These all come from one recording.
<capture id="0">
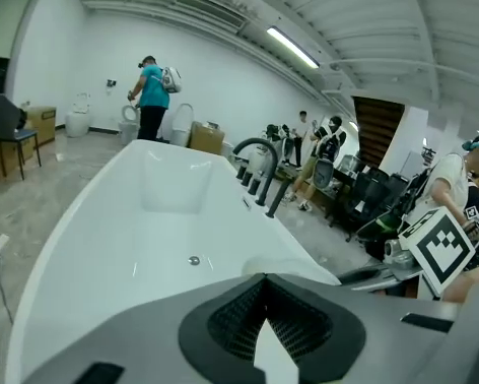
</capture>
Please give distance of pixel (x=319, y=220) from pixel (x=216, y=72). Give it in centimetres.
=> 358
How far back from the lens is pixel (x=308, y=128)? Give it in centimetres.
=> 422
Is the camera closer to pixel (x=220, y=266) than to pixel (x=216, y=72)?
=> yes
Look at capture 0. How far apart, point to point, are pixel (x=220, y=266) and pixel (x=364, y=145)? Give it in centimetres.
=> 510
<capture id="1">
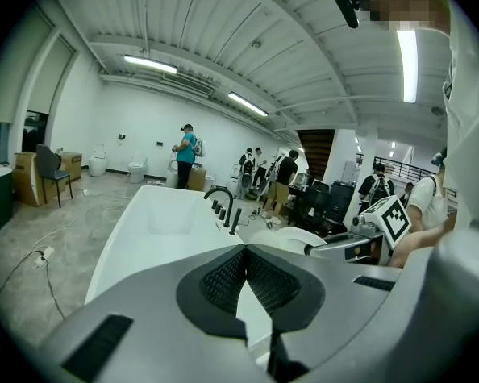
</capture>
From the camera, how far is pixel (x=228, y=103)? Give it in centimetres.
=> 339
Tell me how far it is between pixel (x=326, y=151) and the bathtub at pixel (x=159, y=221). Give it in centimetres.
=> 472
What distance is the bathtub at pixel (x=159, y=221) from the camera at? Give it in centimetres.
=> 117
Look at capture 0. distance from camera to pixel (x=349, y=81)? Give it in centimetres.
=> 236
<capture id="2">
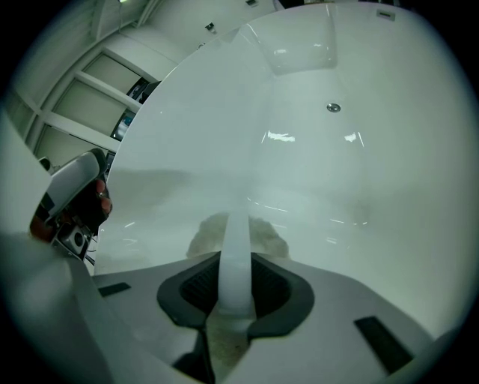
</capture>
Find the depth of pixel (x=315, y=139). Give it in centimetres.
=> 38
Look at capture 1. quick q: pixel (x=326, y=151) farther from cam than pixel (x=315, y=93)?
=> yes
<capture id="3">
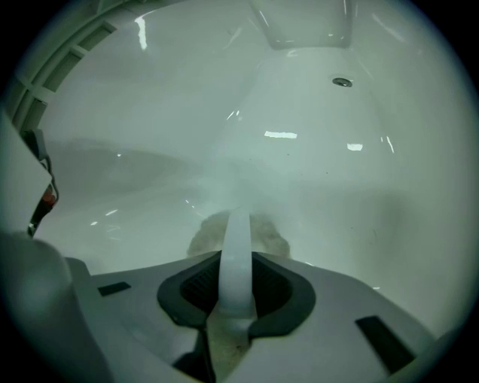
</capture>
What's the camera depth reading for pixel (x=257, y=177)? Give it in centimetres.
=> 24
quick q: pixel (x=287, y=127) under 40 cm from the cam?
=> yes
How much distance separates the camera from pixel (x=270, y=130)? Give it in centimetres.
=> 26
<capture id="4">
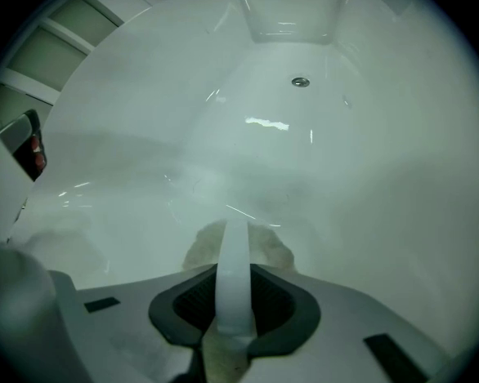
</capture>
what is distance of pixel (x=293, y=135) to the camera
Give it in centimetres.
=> 32
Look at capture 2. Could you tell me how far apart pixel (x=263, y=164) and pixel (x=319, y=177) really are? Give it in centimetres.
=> 22
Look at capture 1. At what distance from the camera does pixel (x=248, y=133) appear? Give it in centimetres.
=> 417
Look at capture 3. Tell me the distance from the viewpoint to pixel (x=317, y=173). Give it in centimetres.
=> 19
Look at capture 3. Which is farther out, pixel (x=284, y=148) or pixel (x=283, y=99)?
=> pixel (x=283, y=99)
